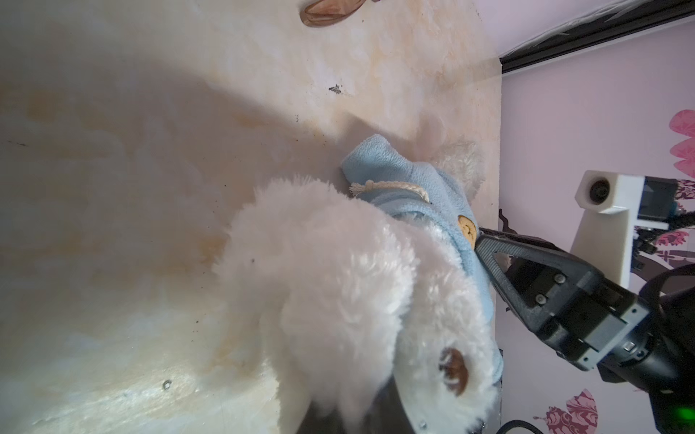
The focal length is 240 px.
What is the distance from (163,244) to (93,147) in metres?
0.047

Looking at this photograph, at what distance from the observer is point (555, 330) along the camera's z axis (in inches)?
7.43

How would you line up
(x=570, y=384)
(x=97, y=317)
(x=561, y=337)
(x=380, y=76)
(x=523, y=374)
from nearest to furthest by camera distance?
(x=97, y=317), (x=561, y=337), (x=380, y=76), (x=570, y=384), (x=523, y=374)

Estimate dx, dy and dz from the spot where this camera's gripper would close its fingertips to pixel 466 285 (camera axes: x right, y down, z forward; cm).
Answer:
(4.6, -2.2, 0.1)

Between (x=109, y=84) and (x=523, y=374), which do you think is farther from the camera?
(x=523, y=374)

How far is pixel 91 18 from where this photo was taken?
10.0 cm

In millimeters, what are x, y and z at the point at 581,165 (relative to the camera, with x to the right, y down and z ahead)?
(537, -90, 566)

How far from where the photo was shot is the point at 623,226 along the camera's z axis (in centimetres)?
18.6

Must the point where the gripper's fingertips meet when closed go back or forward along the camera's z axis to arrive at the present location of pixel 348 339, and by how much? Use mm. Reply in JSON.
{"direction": "back", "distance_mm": 29}

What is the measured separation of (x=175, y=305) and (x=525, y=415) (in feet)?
2.772

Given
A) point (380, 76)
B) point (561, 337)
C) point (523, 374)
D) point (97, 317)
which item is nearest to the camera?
point (97, 317)

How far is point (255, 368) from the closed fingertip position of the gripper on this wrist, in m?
0.096

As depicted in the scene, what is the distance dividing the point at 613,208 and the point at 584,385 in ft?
1.987

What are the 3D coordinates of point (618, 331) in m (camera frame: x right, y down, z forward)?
(0.188, 0.083, 0.170)

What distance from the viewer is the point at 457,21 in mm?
401

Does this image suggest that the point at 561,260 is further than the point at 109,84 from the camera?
Yes

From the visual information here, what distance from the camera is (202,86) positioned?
0.130 m

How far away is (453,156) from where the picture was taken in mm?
269

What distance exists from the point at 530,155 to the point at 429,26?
482 millimetres

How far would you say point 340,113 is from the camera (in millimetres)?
206

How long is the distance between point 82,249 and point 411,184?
173 millimetres

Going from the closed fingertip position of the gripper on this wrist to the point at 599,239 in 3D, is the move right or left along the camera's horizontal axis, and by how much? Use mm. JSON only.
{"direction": "right", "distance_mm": 206}

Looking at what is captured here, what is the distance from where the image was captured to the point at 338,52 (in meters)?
0.204

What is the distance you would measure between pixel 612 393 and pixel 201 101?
0.855m

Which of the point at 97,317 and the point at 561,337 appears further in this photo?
the point at 561,337

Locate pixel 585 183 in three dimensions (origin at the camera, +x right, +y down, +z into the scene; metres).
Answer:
(0.210, -0.019, 0.217)

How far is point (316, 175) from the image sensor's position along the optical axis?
0.614 ft
